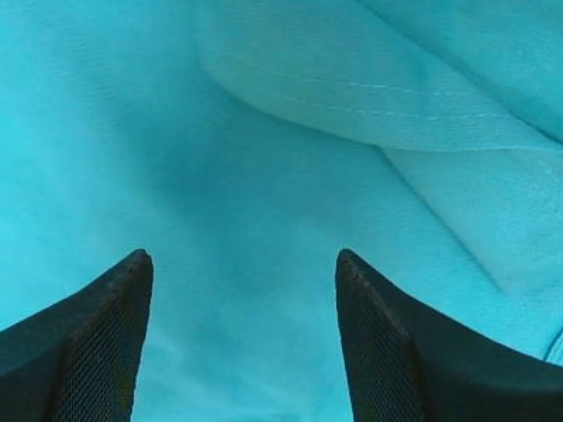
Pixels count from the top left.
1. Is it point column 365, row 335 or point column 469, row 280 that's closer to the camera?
Point column 365, row 335.
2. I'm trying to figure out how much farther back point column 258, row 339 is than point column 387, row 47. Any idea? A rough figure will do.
5 cm.
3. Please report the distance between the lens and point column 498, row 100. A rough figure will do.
16 cm.
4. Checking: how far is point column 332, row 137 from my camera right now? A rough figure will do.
17 cm.
